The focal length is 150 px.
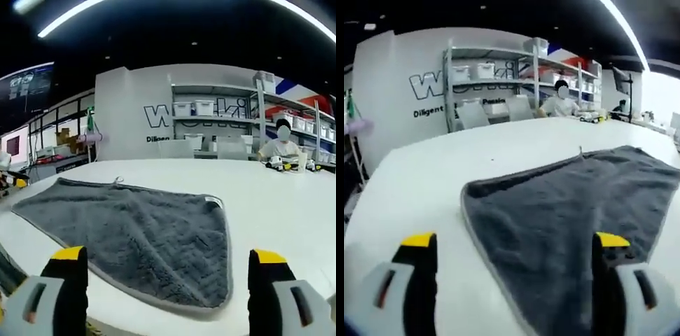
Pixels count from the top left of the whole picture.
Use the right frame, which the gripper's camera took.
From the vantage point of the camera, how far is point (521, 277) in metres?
0.136

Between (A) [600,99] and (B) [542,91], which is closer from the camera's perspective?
(B) [542,91]

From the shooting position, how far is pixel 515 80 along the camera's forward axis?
6.981 ft

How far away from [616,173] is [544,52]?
9.718ft

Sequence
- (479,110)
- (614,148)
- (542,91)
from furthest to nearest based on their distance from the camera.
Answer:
(542,91)
(479,110)
(614,148)

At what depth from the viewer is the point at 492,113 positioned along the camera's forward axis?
2.225 meters

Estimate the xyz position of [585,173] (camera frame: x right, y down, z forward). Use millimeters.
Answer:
(180, 15, 328)

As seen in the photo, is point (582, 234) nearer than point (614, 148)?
Yes

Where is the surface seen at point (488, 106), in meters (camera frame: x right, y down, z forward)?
(-0.399, -1.024, 2.271)

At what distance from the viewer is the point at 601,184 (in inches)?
10.65

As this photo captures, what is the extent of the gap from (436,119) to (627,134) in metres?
2.616

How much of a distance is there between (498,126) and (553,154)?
60.9 cm

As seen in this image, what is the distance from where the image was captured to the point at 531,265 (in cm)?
14.8

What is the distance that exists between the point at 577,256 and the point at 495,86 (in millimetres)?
2981

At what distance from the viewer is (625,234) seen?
16.0cm

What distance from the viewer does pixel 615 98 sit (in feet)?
13.841

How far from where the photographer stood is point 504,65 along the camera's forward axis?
246.2cm
